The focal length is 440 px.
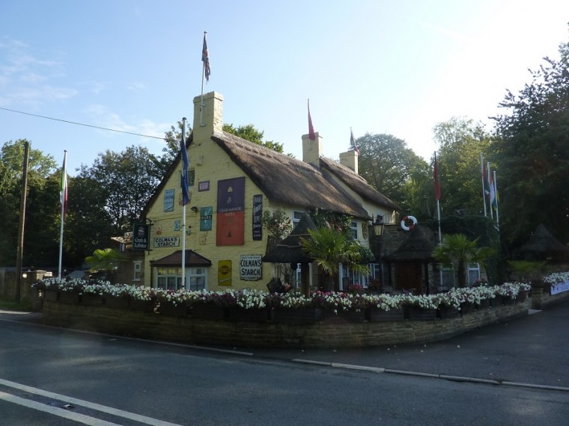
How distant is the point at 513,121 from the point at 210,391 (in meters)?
30.7

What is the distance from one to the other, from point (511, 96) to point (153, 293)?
95.4 feet

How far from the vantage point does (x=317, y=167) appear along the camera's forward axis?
27.0 meters

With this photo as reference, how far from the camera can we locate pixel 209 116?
20875mm

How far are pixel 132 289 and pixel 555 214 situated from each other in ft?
95.8

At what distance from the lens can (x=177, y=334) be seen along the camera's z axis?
11531 millimetres

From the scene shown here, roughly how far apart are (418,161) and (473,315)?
3299cm

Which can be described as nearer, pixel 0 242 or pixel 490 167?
pixel 490 167

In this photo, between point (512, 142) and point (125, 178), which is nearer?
point (512, 142)

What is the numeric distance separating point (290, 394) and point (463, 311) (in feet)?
25.2

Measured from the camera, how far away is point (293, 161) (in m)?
24.7

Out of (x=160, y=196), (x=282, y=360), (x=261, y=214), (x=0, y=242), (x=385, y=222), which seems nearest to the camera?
(x=282, y=360)

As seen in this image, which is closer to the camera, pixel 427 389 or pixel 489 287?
pixel 427 389

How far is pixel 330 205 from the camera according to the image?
20391 millimetres

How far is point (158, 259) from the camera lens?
21.3 m

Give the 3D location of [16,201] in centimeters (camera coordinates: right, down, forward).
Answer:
(-2279, -99, 3712)

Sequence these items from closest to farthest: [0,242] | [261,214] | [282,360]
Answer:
[282,360], [261,214], [0,242]

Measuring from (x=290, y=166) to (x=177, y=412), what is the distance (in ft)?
61.0

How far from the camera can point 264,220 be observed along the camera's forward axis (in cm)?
1788

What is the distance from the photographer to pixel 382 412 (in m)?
5.55

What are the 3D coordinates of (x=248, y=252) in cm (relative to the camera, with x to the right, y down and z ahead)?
(-152, 167, 1828)

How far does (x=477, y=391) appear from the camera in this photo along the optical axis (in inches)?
266

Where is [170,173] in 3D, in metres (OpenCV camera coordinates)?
(-5.79, -2.03, 22.16)
